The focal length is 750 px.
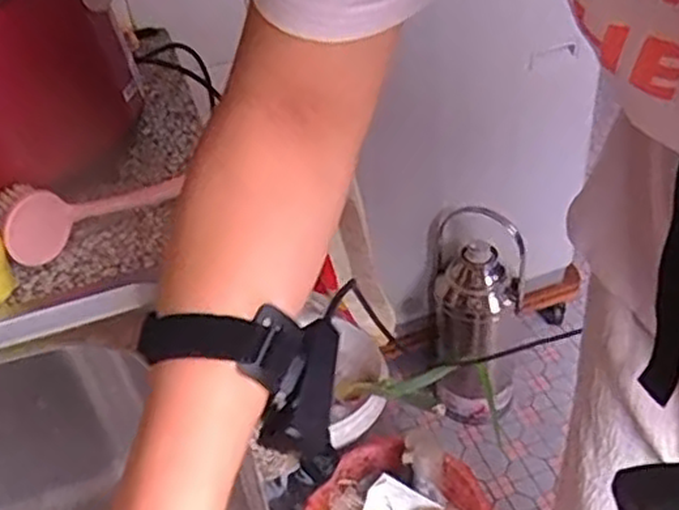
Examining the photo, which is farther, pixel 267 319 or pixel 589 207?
pixel 589 207

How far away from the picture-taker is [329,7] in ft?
1.034

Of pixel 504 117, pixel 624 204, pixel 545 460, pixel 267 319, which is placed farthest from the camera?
pixel 545 460

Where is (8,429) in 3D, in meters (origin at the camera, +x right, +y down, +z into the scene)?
(-0.266, 0.140, 0.599)

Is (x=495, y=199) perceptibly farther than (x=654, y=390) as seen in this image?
Yes

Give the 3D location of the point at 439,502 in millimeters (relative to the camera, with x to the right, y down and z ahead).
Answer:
(142, 351, 1065)

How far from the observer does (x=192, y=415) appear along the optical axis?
0.323 m

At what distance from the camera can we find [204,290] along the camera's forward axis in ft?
1.134

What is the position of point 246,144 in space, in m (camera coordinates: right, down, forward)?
(-0.044, -0.052, 0.351)

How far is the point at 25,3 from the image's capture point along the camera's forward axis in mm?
583

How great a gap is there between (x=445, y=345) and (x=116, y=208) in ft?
2.511

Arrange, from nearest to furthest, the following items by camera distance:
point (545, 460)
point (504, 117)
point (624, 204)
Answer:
point (624, 204), point (504, 117), point (545, 460)

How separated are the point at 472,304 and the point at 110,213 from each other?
754 millimetres

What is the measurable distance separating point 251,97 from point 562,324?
1.306m

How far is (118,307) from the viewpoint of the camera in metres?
0.580

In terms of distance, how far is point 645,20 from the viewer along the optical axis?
11.94 inches

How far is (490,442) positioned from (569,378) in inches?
8.51

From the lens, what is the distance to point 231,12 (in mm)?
1003

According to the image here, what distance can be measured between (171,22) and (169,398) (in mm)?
738

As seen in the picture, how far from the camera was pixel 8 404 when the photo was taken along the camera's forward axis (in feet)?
1.926

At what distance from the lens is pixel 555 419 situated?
4.607 ft

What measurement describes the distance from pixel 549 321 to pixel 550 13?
669 mm

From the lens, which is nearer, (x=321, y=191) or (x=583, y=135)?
(x=321, y=191)
